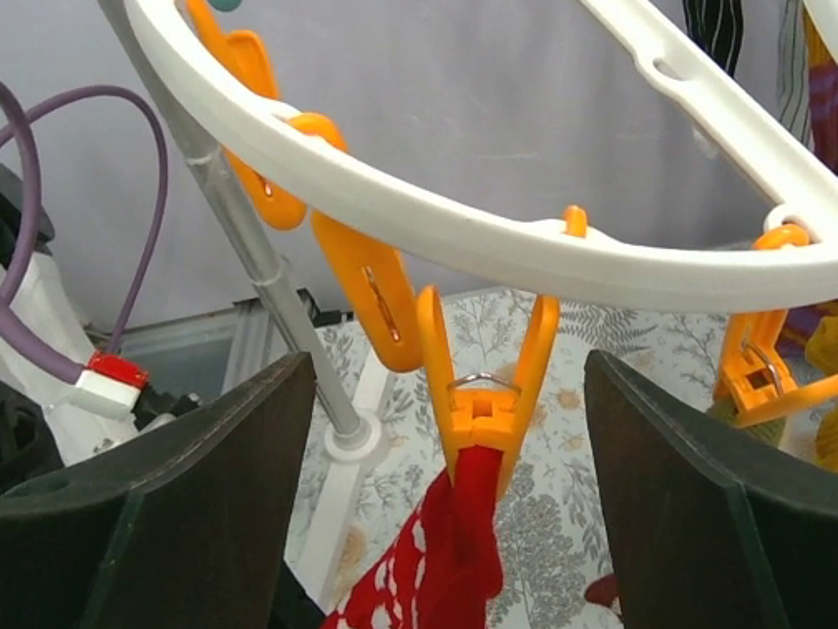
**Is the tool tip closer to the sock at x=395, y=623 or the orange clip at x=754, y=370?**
The orange clip.

